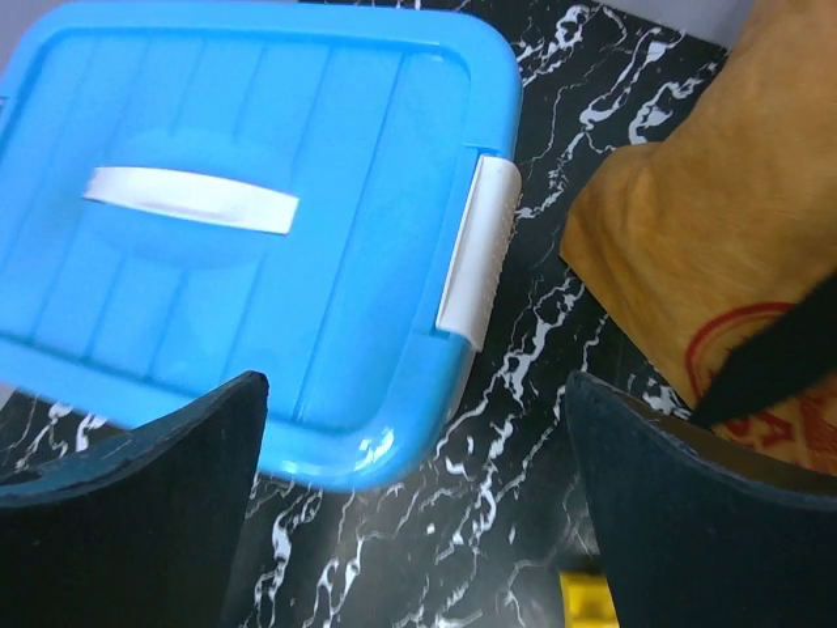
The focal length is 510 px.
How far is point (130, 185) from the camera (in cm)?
28.1
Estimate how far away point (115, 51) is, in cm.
30.9
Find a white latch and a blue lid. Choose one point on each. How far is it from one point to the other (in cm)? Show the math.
White latch: at (484, 236), depth ≈ 22.2 cm
Blue lid: at (358, 111), depth ≈ 25.8 cm
Difference in the image plane ≈ 9.1 cm
Depth difference = 25.8 − 22.2 = 3.6 cm
Total distance = √(difference in the image plane² + depth difference²) = √(9.1² + 3.6²) = 9.8 cm
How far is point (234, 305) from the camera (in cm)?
24.8
